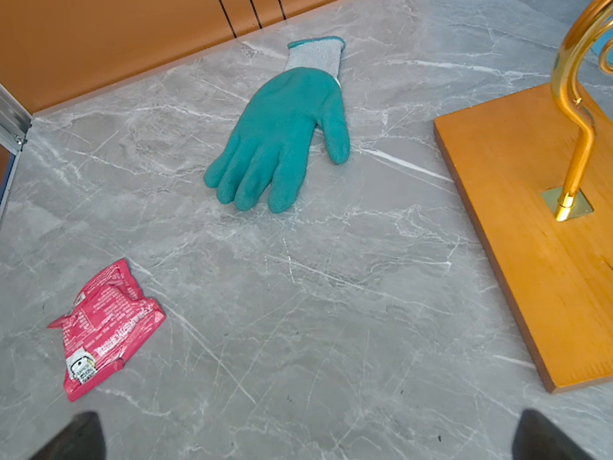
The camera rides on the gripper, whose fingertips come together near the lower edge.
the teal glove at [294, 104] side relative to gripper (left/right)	Left
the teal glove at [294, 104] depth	17 inches
